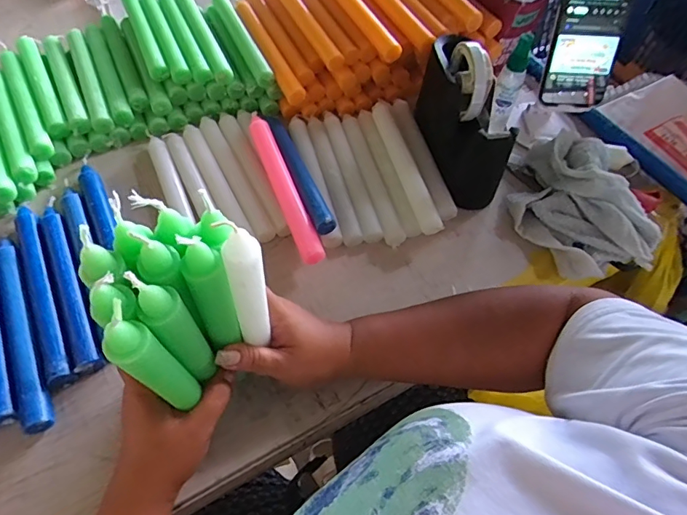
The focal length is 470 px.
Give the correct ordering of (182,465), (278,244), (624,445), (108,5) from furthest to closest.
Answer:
1. (108,5)
2. (278,244)
3. (182,465)
4. (624,445)

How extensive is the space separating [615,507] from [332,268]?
32.4cm

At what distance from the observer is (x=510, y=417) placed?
30.2 cm

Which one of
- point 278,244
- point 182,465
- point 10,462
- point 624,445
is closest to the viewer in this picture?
point 624,445

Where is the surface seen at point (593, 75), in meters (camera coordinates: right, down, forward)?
(0.288, -0.210, 0.538)

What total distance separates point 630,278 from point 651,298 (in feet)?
0.115

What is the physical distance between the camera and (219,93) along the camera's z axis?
1.926 feet

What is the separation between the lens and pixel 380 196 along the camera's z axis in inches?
20.39

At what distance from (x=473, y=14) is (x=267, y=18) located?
26.9 cm

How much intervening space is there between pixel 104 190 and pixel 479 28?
1.610 ft

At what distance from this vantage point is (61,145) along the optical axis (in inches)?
21.24

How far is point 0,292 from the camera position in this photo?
431 mm

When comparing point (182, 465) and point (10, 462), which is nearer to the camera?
point (182, 465)

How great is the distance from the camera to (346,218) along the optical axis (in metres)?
0.502

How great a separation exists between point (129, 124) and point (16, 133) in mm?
116

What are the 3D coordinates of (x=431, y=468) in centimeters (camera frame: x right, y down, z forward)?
(5.1, 12.2, 27.1)

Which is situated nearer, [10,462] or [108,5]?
[10,462]

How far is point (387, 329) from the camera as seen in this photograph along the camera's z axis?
39.0cm

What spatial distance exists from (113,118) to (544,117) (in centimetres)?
53.9

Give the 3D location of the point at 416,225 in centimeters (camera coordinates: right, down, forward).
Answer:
(7.7, -3.3, 49.0)

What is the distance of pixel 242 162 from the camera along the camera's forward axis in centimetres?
54.0

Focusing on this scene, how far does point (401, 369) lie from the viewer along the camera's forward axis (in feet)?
1.275

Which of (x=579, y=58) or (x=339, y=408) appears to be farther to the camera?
(x=579, y=58)
